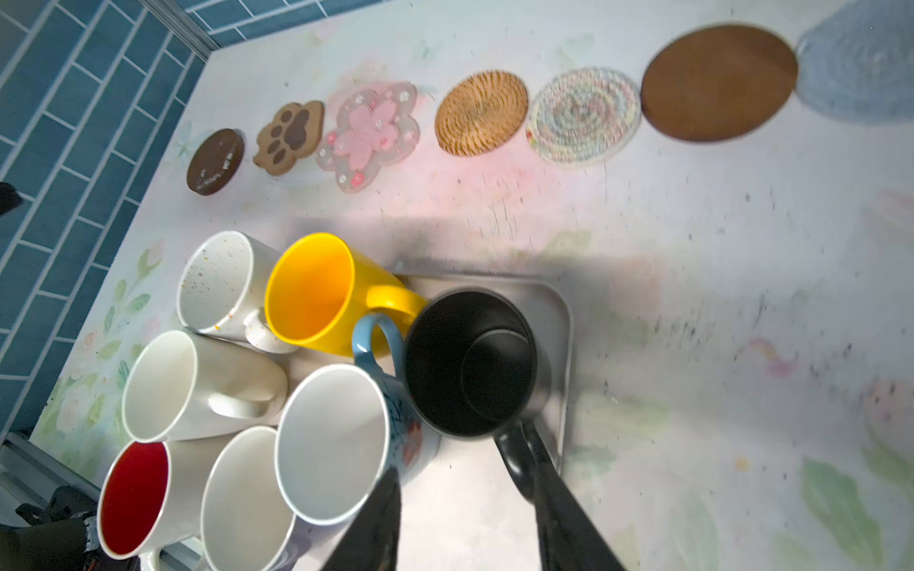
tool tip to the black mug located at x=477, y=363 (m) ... 0.180
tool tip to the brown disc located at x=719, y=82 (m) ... 0.362
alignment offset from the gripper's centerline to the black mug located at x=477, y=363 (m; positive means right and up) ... 0.013, -0.083
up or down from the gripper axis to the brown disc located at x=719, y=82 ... up
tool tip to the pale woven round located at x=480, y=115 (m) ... 0.360
